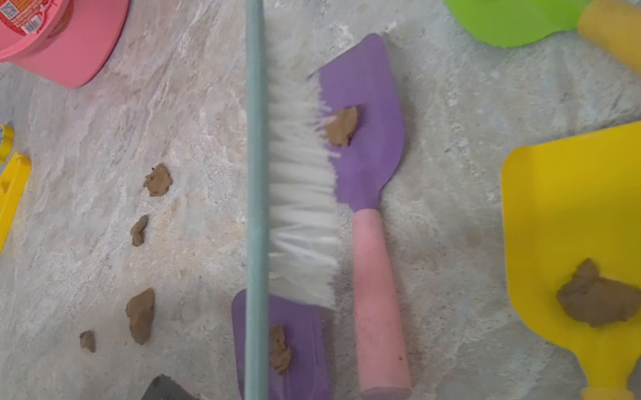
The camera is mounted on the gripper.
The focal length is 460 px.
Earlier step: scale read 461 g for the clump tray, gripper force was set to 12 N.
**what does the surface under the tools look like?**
It's a mottled grey, stone-like surface with lighter veins and patches.

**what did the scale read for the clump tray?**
461 g

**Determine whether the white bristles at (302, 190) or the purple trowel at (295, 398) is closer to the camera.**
Pretty sure it's the white bristles.

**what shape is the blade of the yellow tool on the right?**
It's a broad, flat blade with rounded corners that narrows toward the handle.

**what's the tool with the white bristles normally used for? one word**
Sweeping

